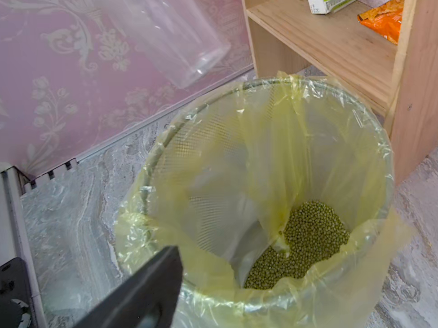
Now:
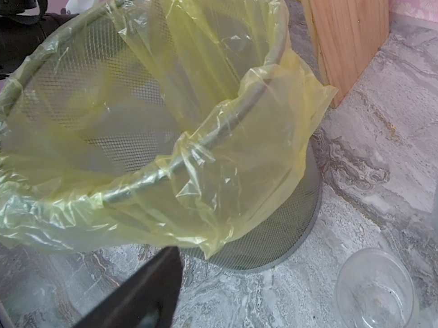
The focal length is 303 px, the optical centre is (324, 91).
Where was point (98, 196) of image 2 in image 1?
[240, 305]
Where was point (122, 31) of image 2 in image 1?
[240, 110]
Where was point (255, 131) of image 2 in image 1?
[362, 276]
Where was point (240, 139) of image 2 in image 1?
[351, 282]
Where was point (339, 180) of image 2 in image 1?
hidden
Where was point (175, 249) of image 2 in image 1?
on the gripper
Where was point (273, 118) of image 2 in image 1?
[376, 265]
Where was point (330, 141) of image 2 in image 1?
hidden
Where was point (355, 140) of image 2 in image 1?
hidden
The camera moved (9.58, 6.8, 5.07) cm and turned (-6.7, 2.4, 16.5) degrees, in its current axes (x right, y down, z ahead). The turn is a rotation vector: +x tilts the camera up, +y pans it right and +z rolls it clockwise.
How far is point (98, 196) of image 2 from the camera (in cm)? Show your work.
Match in image 1: (240, 305)
Lens distortion: small, but non-square pixels can throw off triangulation
Depth ~ 16.5 cm
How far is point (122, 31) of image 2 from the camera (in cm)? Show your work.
Match in image 1: (240, 110)
Lens distortion: small
With the camera's turn undone = (240, 110) rotated by (6.7, -2.4, -16.5) degrees = (231, 100)
Disparity in x = 231 - 122 = 109 px
Pixels from centre = 231 - 324 = -93 px
Depth = (focal length * move right - pixels from centre * move ahead) / disparity = (303 * 9.58 - (-93) * 5.07) / 109 = (2902.74 - (-471.51)) / 109 = 3374.25 / 109 = 31.0 cm
